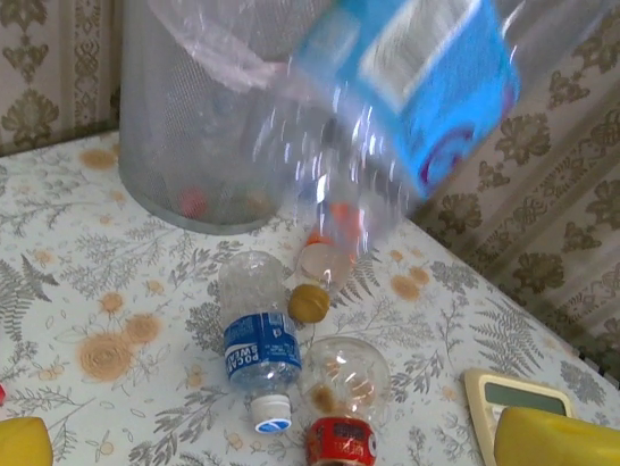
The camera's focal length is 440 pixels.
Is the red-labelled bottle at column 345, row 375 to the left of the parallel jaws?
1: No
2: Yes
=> 1
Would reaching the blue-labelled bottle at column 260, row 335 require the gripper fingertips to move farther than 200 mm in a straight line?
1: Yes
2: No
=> 1
